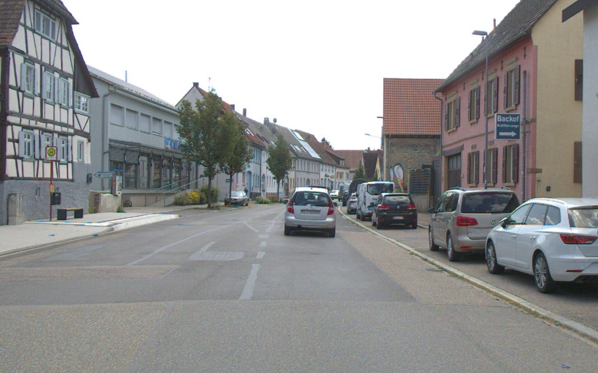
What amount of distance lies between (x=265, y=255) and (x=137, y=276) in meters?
4.19

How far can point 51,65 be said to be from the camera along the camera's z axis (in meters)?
31.5

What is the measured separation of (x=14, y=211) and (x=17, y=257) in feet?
38.4

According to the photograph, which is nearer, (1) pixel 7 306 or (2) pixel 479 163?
(1) pixel 7 306

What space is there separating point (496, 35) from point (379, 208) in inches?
495

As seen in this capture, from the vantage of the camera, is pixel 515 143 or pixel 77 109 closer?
pixel 515 143

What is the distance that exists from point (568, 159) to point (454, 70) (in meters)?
15.3

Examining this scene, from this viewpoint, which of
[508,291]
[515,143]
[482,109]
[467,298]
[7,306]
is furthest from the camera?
[482,109]

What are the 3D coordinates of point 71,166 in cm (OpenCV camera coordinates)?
(-1100, -92, 3416)

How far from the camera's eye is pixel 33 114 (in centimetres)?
2951

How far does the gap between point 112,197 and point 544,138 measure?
2461 cm

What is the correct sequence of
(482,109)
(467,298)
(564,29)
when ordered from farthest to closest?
(482,109) → (564,29) → (467,298)

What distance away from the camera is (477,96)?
112 ft

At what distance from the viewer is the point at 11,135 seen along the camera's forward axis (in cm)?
2750

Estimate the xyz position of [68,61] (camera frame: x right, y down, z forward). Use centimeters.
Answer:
(-1096, -570, 3356)

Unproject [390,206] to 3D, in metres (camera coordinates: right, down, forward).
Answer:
(3.85, 0.78, 28.71)

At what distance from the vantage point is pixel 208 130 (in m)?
55.1

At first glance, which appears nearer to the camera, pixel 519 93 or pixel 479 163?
pixel 519 93

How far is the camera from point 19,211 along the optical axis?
27.6 meters

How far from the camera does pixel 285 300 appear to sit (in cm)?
938

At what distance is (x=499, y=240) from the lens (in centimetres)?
1289

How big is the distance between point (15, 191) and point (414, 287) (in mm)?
21484

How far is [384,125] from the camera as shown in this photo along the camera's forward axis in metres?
70.3
